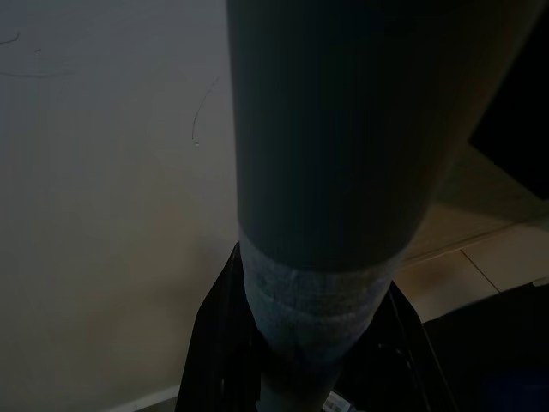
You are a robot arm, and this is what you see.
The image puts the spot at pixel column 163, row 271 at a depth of 407 millimeters.
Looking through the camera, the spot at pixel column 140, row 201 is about 334 millimeters away.
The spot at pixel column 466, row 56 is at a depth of 42 millimeters.
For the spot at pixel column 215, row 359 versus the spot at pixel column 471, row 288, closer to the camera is the spot at pixel column 215, row 359.
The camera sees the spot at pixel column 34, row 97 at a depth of 245 millimeters.
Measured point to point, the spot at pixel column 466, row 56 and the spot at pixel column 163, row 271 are 408 millimeters apart.
